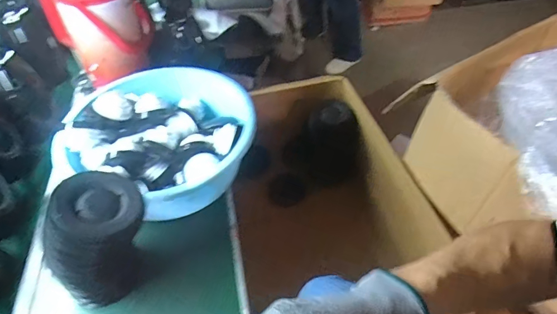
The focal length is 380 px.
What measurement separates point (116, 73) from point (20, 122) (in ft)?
0.768

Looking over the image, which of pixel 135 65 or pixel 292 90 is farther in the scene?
pixel 292 90

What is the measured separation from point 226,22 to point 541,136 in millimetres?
1022

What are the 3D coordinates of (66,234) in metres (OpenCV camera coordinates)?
(-0.266, 0.098, 0.474)

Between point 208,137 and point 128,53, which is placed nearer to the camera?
point 208,137

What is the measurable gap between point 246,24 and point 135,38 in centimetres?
70.2

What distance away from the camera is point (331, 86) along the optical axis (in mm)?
1131

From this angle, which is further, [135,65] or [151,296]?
[135,65]

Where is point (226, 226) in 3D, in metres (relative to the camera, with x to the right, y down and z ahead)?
(-0.101, 0.134, 0.728)

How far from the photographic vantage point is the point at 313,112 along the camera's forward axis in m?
1.203

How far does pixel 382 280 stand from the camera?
0.998 feet

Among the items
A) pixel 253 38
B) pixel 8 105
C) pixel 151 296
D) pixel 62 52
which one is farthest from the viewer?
pixel 253 38

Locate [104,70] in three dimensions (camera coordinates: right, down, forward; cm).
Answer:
(-41.4, -20.5, 89.7)

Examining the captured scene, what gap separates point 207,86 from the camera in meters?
0.838

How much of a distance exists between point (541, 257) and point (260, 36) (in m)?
1.439

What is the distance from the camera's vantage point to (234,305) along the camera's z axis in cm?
66.5

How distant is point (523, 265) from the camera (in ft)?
1.090

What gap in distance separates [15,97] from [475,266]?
902 mm

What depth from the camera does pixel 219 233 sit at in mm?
716

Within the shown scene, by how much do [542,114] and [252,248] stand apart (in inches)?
37.45

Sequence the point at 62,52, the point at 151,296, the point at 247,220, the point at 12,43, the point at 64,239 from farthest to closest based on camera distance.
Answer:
the point at 247,220 > the point at 62,52 > the point at 12,43 > the point at 151,296 > the point at 64,239

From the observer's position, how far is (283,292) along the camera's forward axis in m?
1.344

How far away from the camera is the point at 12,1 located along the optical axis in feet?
3.262
